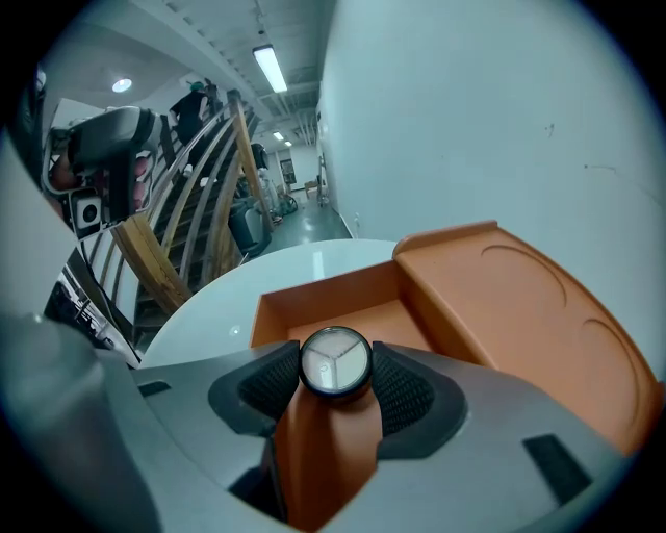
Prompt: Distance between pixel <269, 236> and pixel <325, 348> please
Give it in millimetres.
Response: A straight line from pixel <269, 236> to pixel <325, 348> would be 2398 mm long.

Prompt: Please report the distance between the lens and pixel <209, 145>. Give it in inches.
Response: The distance between the lens and pixel <209, 145> is 42.2 in.

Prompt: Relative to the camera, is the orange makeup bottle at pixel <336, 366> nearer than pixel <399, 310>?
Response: yes

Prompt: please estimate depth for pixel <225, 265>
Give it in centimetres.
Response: Looking through the camera, pixel <225, 265> is about 138.5 cm away.

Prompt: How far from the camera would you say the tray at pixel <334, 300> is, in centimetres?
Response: The range from the camera to the tray at pixel <334, 300> is 14.7 cm.

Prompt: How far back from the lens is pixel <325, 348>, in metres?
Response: Along the camera's viewing axis, pixel <325, 348> is 0.093 m out.

